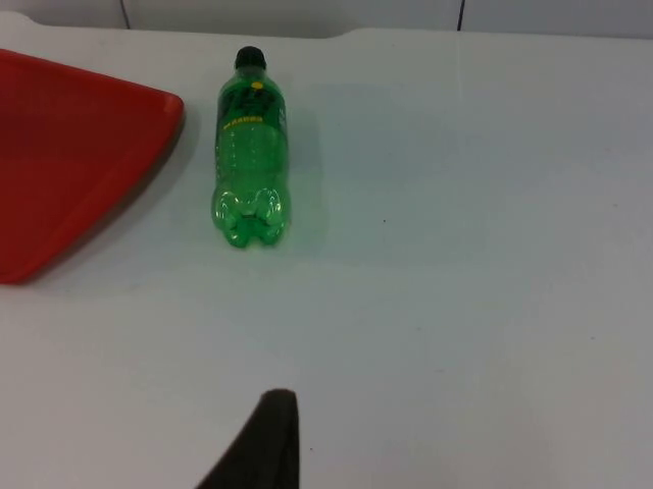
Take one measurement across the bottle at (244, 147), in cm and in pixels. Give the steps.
True span ≈ 6.0 cm
Opposite edges: (215, 147), (287, 147)
Span in the image = 287 − 215 = 72 px
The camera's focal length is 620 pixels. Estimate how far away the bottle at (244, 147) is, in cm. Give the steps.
Distance = focal length × true span / span in the image = 620 × 6.0 / 72 = 51.7 cm
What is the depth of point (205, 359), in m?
0.445
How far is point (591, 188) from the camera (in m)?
0.557
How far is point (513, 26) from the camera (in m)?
0.737
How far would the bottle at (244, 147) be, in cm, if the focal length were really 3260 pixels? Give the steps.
Distance = focal length × true span / span in the image = 3260 × 6.0 / 72 = 271.7 cm
